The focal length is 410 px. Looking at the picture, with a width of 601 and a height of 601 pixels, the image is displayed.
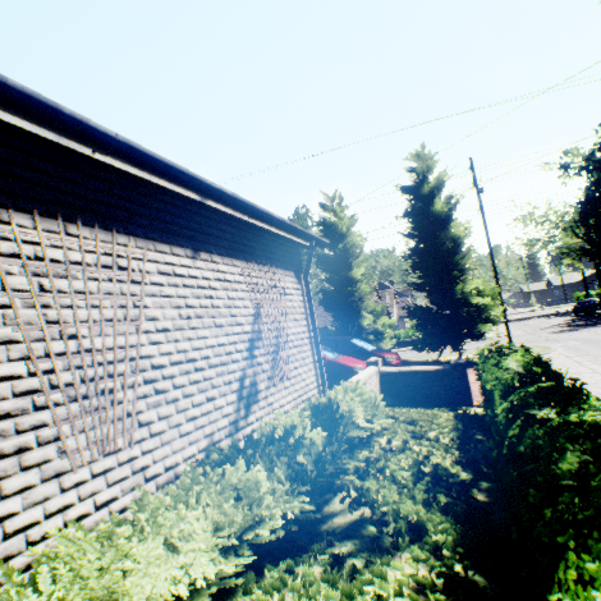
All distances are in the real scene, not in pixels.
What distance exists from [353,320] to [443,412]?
1368 cm

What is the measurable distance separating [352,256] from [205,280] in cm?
2063

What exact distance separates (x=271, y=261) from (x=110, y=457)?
13.8ft

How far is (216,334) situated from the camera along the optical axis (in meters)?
4.94

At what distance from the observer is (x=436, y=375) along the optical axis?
480 inches

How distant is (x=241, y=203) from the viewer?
5260mm

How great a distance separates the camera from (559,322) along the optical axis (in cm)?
3924

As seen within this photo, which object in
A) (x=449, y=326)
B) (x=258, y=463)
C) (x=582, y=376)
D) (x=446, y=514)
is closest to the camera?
(x=258, y=463)

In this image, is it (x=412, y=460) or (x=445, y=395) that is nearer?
(x=412, y=460)

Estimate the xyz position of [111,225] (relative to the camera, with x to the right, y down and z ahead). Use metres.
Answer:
(-1.70, -0.68, 3.69)

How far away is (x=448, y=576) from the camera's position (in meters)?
3.46

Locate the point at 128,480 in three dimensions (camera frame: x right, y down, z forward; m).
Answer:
(-1.40, 1.46, 3.38)

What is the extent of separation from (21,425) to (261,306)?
12.5 feet

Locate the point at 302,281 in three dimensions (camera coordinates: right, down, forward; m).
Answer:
(0.04, -0.37, 8.07)

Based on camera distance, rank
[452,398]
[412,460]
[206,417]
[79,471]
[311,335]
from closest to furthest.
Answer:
[79,471] → [206,417] → [412,460] → [311,335] → [452,398]

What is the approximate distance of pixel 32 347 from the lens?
2.80 meters

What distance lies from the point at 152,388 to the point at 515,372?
6910mm

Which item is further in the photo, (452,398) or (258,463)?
(452,398)

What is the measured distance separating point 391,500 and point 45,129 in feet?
16.2

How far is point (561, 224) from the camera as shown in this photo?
65960 mm

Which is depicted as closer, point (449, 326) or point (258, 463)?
point (258, 463)

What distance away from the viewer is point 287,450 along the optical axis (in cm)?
449

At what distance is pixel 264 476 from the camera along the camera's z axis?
388 centimetres
